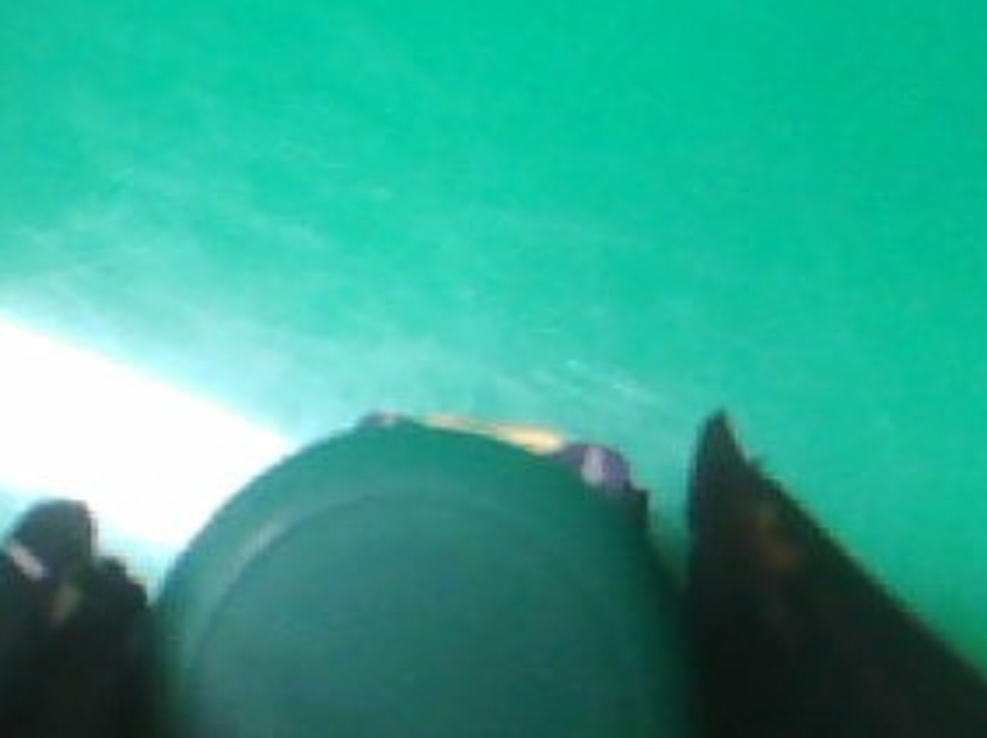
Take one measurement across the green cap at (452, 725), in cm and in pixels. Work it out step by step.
True size ≈ 2.7 cm
Edges: (155, 725), (694, 725)
Size in the image = 694 − 155 = 539 px
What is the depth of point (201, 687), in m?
0.09
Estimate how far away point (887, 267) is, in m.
0.20
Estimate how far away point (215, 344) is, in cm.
20.9
